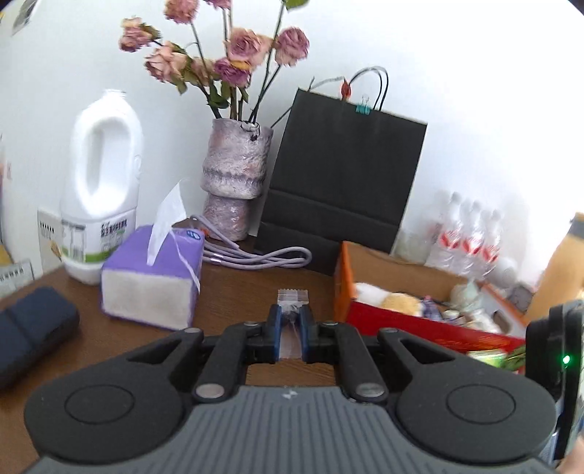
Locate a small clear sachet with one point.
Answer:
(292, 296)

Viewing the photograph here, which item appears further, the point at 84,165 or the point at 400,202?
the point at 400,202

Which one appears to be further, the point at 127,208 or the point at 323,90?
the point at 323,90

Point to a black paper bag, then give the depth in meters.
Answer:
[343, 182], 0.475 meters

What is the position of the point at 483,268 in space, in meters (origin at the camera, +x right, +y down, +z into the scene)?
(0.455, 0.056, 0.527)

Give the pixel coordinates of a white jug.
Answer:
(100, 190)

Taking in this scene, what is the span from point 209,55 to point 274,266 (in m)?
0.523

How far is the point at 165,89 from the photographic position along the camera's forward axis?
559mm

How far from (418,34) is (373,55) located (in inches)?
5.56

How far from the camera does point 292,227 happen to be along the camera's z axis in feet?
1.668

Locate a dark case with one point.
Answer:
[32, 328]

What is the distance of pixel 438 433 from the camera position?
40 millimetres

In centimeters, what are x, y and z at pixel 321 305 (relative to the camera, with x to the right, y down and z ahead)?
(4.6, 9.1, 39.7)

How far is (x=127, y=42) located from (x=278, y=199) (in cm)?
44.9

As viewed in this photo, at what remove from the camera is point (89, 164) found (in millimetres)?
248

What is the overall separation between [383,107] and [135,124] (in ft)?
1.589

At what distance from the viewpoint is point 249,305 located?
0.350m

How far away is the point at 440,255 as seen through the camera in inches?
21.13

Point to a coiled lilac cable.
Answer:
[254,258]

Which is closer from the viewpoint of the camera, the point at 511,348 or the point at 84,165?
the point at 84,165

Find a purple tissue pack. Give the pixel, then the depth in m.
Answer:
(153, 277), 0.235 m

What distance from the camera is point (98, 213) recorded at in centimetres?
25.9

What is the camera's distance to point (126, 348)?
0.215 m
